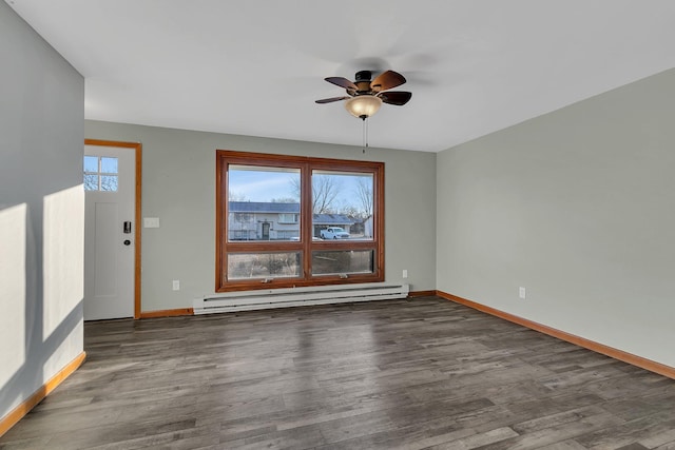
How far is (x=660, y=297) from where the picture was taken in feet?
8.11

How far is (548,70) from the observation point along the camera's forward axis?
7.98 feet

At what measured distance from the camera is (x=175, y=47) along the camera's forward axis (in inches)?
84.7

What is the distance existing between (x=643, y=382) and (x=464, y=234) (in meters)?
2.54

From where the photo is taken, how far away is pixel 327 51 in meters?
2.19

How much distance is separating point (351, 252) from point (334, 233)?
1.36ft

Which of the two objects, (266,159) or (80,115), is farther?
(266,159)

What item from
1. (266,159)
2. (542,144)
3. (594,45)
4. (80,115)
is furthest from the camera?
(266,159)

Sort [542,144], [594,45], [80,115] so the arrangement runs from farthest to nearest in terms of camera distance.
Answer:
[542,144]
[80,115]
[594,45]

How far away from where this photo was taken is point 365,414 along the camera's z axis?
75.0 inches

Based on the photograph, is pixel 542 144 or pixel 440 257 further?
pixel 440 257

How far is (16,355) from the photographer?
6.01ft

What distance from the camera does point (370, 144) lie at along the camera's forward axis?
4723mm

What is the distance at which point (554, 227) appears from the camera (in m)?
3.30

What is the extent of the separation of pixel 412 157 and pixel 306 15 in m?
3.56

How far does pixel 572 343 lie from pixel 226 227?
13.8 ft

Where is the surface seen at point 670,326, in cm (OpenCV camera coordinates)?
(262, 80, 242)

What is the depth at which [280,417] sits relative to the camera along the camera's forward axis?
188 cm

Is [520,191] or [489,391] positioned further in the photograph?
[520,191]

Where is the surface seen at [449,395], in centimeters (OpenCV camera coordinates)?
(78, 118, 212)

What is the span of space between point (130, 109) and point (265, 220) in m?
2.02

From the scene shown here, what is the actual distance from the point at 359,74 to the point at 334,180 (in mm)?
2384

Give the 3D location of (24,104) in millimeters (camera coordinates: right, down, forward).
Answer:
(-1931, -742, 1894)
